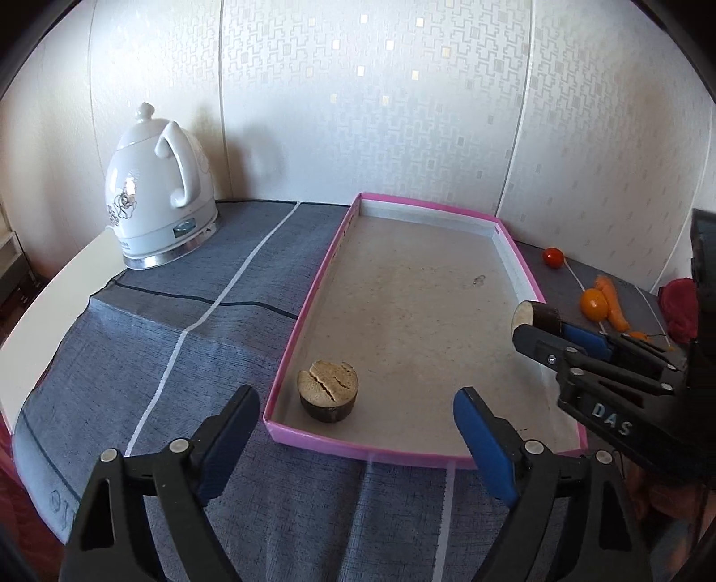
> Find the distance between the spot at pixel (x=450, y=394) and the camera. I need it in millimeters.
approx. 166 millimeters
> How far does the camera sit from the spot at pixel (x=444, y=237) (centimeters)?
approx. 31.2 centimeters
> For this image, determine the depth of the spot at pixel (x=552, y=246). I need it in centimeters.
approx. 31.8 centimeters
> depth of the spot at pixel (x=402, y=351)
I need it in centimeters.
approx. 19.0 centimeters
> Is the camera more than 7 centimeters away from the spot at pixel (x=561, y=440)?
yes
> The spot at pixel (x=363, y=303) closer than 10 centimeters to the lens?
no
